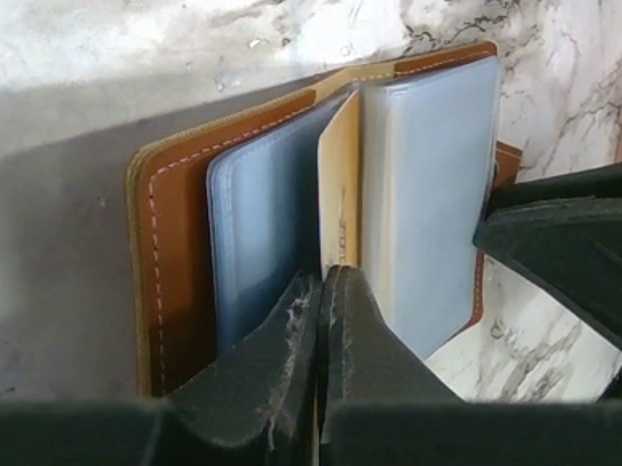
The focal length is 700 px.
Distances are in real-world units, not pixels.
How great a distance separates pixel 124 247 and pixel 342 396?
0.074 metres

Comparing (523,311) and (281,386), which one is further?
(523,311)

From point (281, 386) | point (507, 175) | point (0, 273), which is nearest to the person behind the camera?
point (281, 386)

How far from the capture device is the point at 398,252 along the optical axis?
0.195 metres

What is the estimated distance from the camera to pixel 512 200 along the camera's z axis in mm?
231

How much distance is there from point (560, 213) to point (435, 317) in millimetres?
52

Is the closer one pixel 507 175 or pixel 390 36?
pixel 390 36

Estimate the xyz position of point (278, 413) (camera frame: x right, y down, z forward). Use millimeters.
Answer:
(-3, 19, 75)

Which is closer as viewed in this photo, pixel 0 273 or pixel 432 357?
pixel 0 273

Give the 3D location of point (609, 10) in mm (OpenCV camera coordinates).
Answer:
(135, -101, 298)

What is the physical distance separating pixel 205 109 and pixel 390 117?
1.97 inches

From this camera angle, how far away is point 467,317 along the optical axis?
24.3 cm

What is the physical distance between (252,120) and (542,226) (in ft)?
0.387

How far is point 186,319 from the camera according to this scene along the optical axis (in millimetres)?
124

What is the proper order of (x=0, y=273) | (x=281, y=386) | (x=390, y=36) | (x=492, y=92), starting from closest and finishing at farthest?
(x=281, y=386), (x=0, y=273), (x=390, y=36), (x=492, y=92)

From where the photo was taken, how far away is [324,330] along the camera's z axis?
0.352ft

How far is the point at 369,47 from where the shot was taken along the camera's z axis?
0.181 metres

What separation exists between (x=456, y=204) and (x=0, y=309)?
5.28 inches

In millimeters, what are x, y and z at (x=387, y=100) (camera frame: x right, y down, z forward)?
(19, -33, 172)

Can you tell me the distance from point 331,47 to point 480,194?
81 millimetres

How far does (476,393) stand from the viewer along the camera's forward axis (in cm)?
28.5

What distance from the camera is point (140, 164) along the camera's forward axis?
0.113 m

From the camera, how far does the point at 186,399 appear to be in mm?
81
